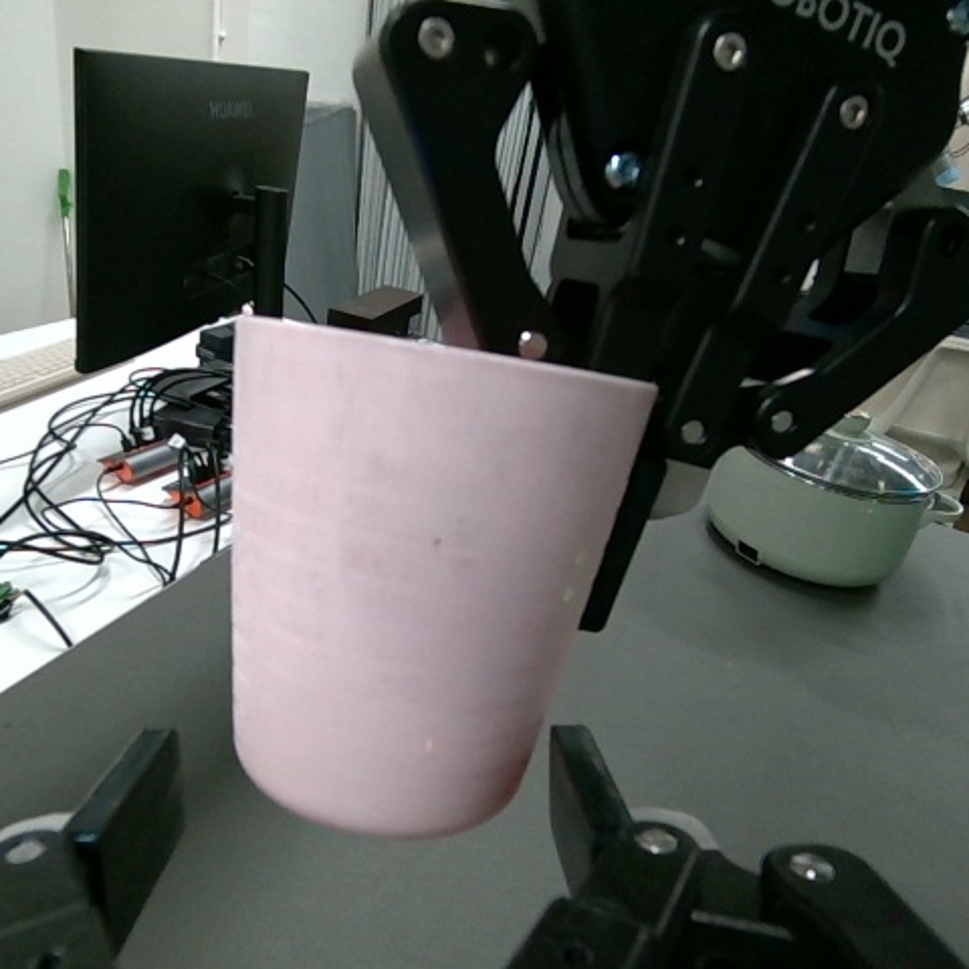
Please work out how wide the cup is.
The cup: about 60 millimeters.
